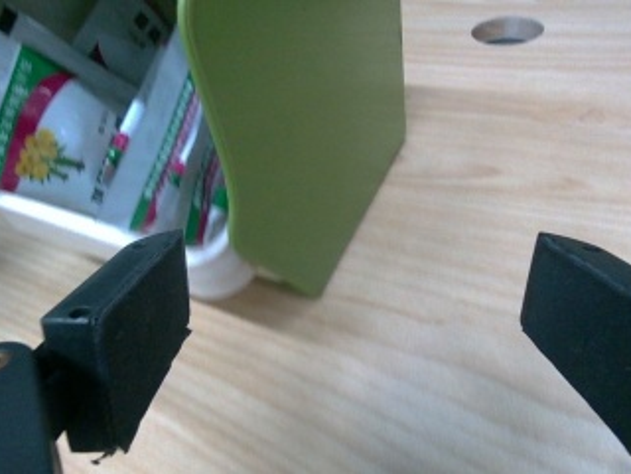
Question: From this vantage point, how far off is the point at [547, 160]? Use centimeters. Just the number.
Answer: 21.6

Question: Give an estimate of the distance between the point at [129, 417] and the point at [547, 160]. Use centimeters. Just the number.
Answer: 21.9

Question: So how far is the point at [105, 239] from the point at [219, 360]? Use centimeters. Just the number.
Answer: 6.4

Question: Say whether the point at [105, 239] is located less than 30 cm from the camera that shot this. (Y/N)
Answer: Y

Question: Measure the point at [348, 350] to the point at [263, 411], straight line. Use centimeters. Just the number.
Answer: 3.8

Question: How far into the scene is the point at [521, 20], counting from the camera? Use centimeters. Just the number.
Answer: 32.8

